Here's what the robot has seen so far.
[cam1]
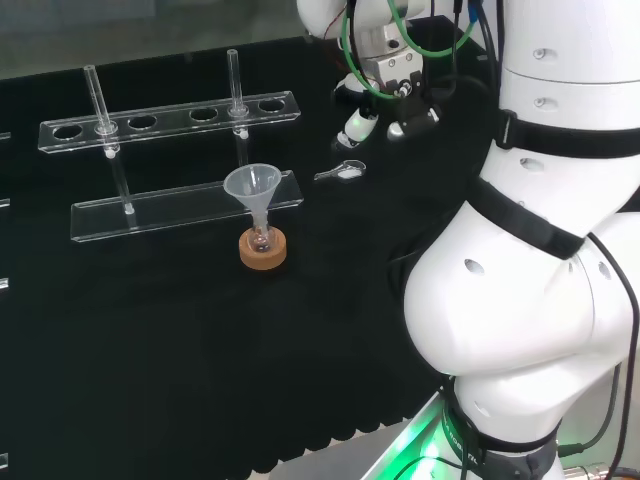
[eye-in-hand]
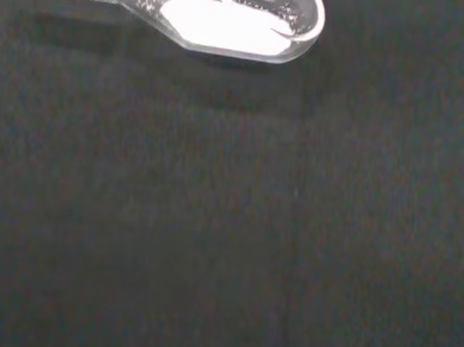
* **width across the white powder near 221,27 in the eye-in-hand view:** 1.6 centimetres
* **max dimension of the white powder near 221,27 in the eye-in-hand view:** 4.4 centimetres
